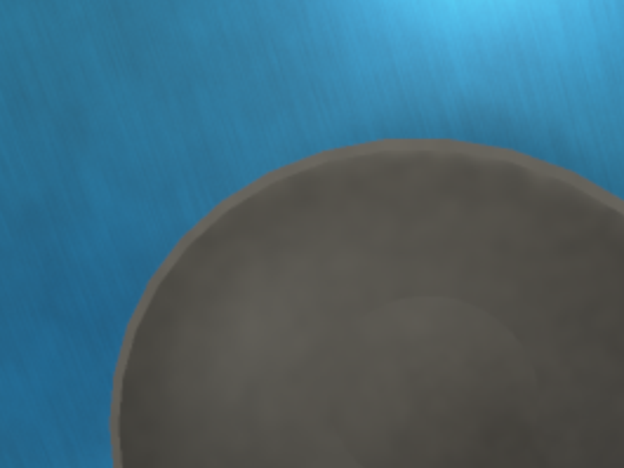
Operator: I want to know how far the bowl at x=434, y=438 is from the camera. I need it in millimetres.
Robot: 271 millimetres
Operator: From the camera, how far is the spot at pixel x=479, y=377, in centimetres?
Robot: 26 centimetres
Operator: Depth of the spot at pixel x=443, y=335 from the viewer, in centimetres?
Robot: 26 centimetres
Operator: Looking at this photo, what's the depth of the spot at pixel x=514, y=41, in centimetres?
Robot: 25 centimetres
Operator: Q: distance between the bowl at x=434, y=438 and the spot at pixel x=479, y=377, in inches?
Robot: 1 inch
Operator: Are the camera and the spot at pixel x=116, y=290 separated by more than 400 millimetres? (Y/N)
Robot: N
